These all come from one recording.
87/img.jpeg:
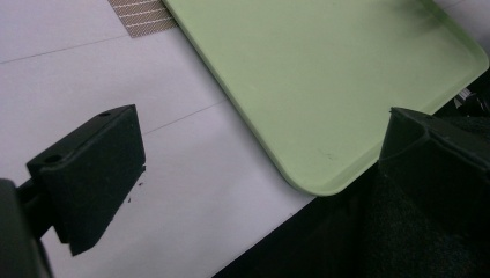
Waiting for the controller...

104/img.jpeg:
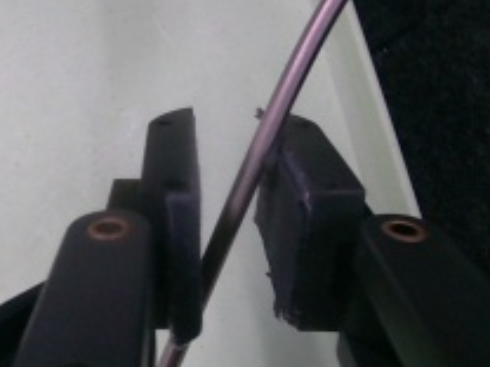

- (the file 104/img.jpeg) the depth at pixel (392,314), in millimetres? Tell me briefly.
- Looks like 69 mm.
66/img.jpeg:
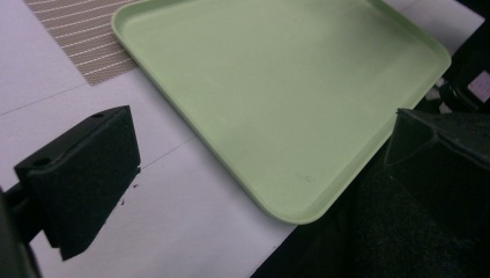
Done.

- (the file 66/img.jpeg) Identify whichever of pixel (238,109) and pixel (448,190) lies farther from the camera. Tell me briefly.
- Pixel (238,109) is deeper.
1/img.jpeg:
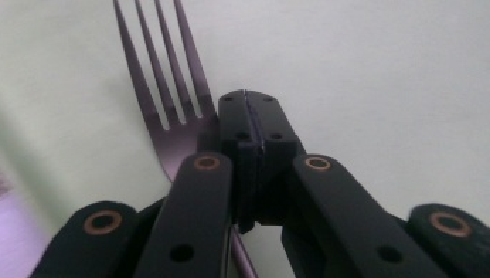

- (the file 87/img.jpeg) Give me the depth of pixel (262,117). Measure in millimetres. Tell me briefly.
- Looks like 213 mm.
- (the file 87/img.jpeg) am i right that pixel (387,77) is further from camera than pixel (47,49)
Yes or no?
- yes
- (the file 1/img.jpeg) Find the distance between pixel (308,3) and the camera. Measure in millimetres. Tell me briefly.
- Around 122 mm.
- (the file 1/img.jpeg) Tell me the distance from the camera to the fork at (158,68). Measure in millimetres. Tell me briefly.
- 102 mm or so.
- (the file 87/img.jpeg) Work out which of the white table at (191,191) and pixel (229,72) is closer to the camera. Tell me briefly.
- The white table at (191,191) is closer.
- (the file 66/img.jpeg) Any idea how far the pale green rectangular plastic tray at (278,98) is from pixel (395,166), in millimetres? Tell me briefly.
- About 176 mm apart.
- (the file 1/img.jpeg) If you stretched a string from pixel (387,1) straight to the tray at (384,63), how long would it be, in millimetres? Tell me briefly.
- Around 27 mm.
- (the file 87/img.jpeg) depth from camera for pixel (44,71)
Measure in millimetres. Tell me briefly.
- Depth: 182 mm.
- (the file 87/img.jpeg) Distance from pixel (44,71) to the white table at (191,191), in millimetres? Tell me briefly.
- I get 139 mm.
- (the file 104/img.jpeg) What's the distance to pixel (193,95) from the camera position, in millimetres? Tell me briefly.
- The camera is 176 mm from pixel (193,95).
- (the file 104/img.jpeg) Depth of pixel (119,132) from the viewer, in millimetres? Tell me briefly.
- Somewhere near 170 mm.
